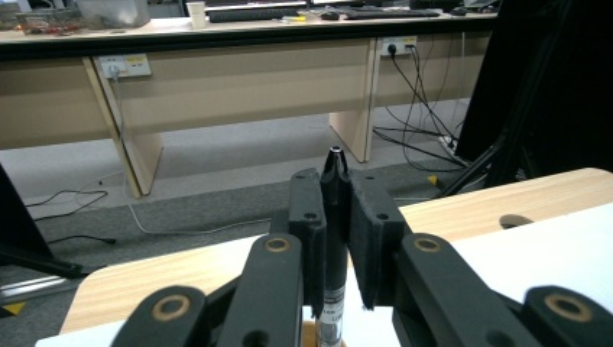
Query: Can you tell how far the spot at 286,132 is from the camera (meters)?
Result: 2.17 m
Query: If you stretched a string from the spot at 20,223 straight to the spot at 477,70, how long would it be (meters)?
Result: 2.05 m
Query: What's the distance from my viewpoint to the spot at 477,70 (meters)?
Result: 1.64 m
Query: How far off is the spot at 418,198 from whoever took this picture (meters)?
Result: 1.50 m
Query: Say the depth of the spot at 227,73. Give it in meters.
Result: 1.37 m
Query: Which has more distance from the camera: the spot at 143,162 or the spot at 339,253?
Result: the spot at 143,162
